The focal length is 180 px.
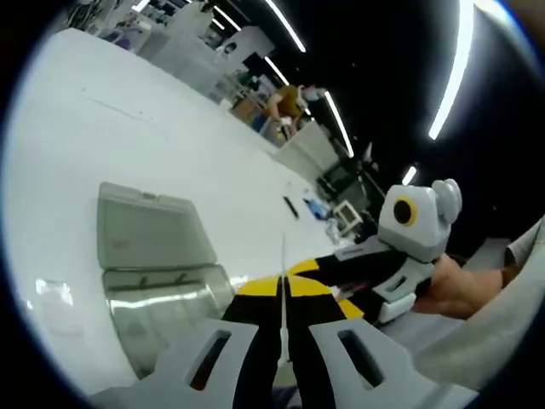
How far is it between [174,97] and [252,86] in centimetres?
410.8

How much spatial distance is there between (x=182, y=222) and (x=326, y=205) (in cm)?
155.9

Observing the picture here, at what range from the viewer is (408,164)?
340.0 centimetres

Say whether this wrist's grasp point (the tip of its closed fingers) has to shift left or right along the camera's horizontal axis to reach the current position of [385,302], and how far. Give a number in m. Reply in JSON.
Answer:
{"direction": "right", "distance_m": 0.078}

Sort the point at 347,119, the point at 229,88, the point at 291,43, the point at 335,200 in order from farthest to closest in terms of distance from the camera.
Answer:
1. the point at 347,119
2. the point at 291,43
3. the point at 229,88
4. the point at 335,200

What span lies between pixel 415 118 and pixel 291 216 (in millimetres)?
3219

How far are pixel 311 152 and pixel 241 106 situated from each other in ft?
10.773

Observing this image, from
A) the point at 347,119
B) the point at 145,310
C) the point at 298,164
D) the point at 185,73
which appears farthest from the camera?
the point at 347,119

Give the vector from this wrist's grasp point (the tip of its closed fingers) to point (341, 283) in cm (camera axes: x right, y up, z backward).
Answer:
(6.4, -3.5, -3.5)

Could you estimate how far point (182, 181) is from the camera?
337mm

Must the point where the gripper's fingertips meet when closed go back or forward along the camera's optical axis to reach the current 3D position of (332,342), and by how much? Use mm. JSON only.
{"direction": "back", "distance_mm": 80}

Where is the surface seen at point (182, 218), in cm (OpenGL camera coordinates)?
(-15.7, -3.3, -26.1)

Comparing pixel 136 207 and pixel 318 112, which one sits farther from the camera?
pixel 318 112

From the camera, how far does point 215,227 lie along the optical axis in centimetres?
33.6

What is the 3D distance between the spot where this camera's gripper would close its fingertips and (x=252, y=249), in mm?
272

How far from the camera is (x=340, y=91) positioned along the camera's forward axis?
370.7 centimetres

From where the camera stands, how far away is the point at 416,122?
2.347 m

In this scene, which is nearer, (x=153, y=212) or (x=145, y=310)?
(x=145, y=310)

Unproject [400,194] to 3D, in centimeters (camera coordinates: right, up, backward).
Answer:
(11.2, 0.3, -14.2)

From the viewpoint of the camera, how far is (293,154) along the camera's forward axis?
1275 millimetres

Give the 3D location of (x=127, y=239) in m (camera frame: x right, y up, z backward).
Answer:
(-0.183, -0.049, -0.154)

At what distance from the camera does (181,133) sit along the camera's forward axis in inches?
17.55

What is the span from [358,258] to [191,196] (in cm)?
31.4

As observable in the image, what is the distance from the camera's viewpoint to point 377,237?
181 millimetres

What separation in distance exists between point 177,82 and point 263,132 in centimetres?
89.3

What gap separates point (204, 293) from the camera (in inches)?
8.56

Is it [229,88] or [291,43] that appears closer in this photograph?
[229,88]
